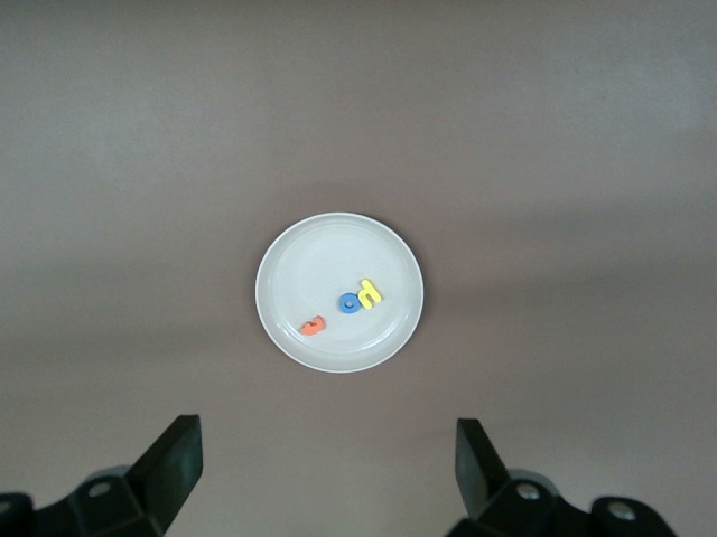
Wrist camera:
Give me the range from the camera to the beige plate. (in inches)
It may not be in the frame, in which case answer 'null'.
21.1 in

Depth reading at pixel <255, 514>? (in inches)
24.3 in

